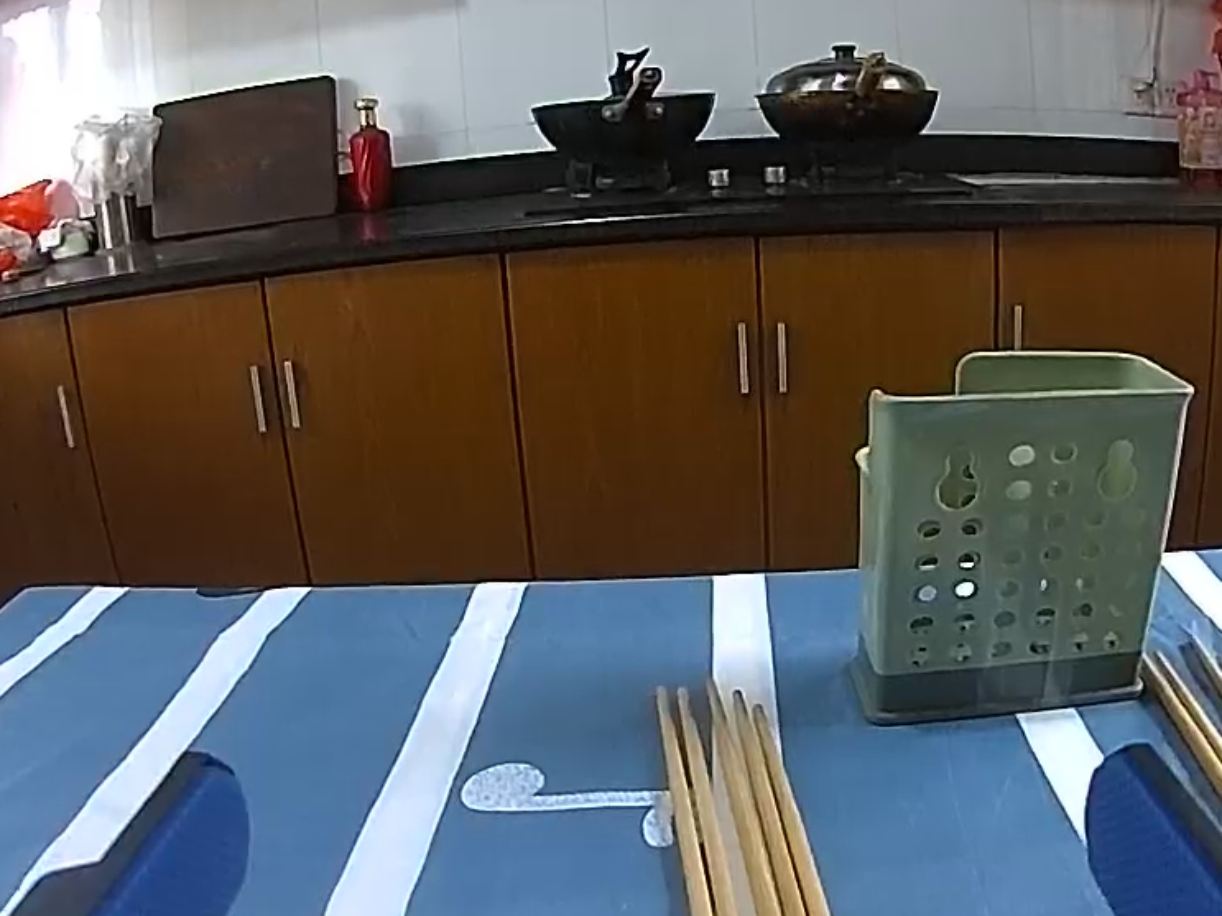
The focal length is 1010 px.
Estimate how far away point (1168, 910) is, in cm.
9.2
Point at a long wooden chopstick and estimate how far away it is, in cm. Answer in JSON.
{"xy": [698, 772], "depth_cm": 38.1}
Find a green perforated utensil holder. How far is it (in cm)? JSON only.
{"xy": [1009, 497], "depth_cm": 37.8}
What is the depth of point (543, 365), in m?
1.51
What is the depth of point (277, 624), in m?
0.52
